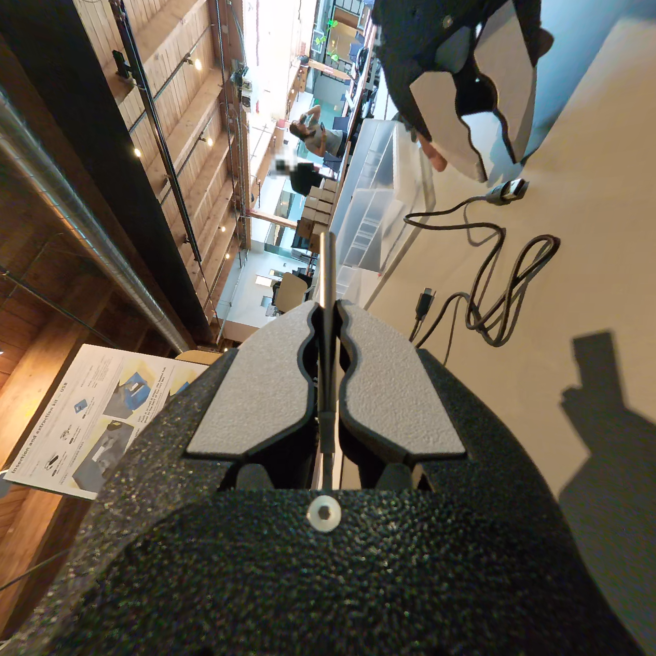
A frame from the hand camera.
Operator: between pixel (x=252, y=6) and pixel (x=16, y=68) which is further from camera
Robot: Pixel (x=252, y=6).
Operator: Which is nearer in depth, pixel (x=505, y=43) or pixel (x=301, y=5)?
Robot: Pixel (x=505, y=43).
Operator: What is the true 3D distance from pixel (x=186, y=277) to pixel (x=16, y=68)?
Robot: 2.29 m.
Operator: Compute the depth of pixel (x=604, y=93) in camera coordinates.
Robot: 0.16 m.
